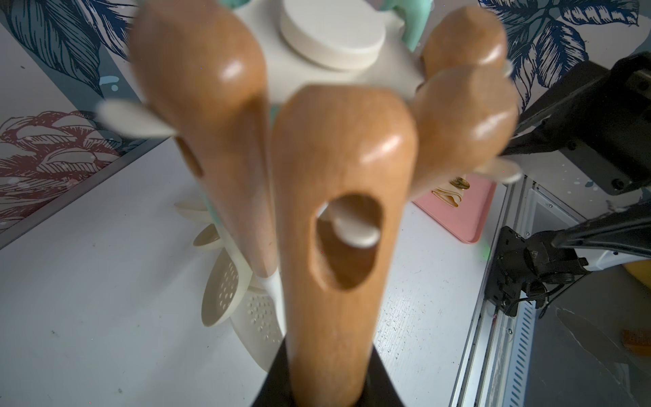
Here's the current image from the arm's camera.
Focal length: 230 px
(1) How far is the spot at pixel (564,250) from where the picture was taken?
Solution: It's 41.0 cm away.
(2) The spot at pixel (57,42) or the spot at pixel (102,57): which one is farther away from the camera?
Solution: The spot at pixel (102,57) is more distant.
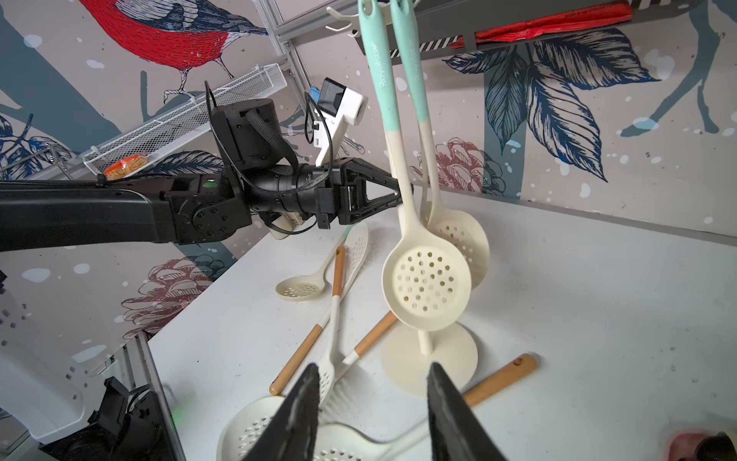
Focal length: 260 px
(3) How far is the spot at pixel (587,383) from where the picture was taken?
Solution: It's 32.6 cm away.
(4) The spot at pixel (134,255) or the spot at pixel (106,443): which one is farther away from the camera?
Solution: The spot at pixel (134,255) is more distant.
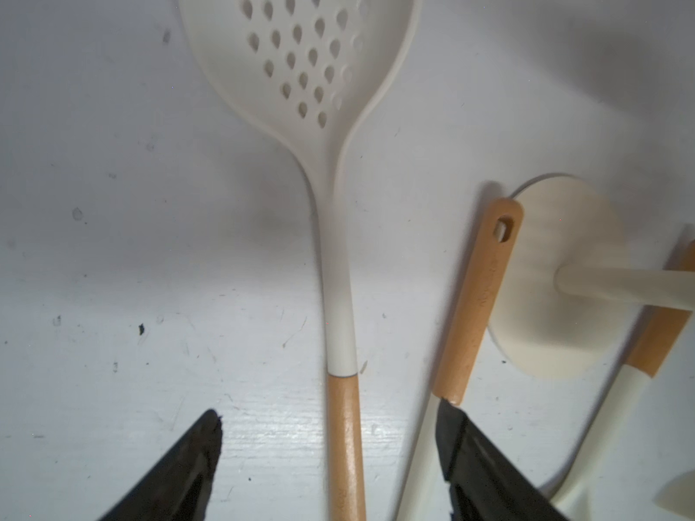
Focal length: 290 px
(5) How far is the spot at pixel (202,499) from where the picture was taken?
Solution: It's 8.1 cm away.
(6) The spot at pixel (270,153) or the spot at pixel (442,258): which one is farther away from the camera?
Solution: The spot at pixel (442,258) is more distant.
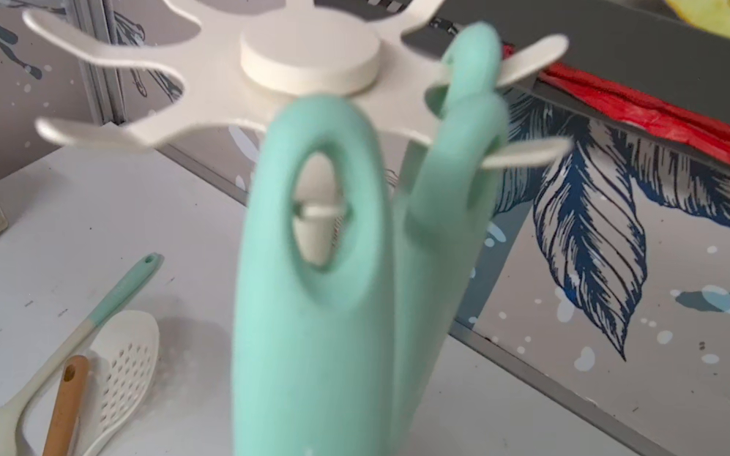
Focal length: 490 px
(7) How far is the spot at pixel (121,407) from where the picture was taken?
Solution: It's 41.6 cm away.
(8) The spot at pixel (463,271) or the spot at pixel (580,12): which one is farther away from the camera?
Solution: The spot at pixel (580,12) is more distant.
